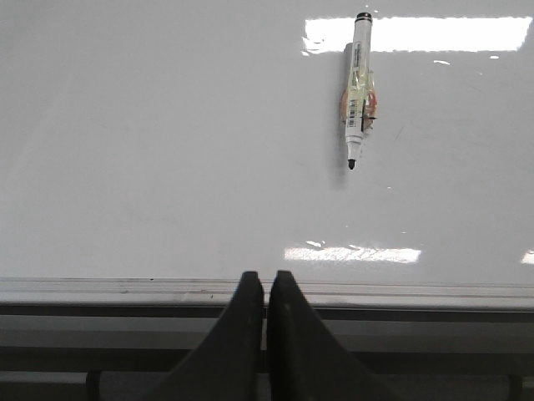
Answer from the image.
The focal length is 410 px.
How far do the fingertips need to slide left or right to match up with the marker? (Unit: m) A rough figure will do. Close to 0.08 m right.
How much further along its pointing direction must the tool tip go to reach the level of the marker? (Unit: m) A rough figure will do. Looks like 0.23 m.
